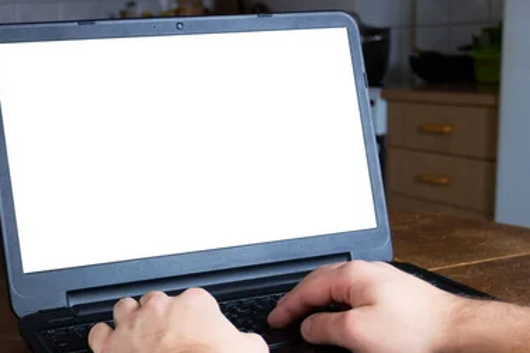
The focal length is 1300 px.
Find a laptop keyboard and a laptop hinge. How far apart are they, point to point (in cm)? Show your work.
Laptop keyboard: pixel (229, 308), depth ≈ 119.5 cm
Laptop hinge: pixel (201, 279), depth ≈ 126.9 cm
Gap in the image plane ≈ 3.4 cm
Depth gap = 126.9 - 119.5 = 7.4 cm
Total distance = sqrt(gap in the image plane^2 + depth gap^2) = sqrt(3.4^2 + 7.4^2) = 8.1 cm
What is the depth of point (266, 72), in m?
1.292
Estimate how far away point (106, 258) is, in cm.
123.1
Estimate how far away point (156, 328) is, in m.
1.029
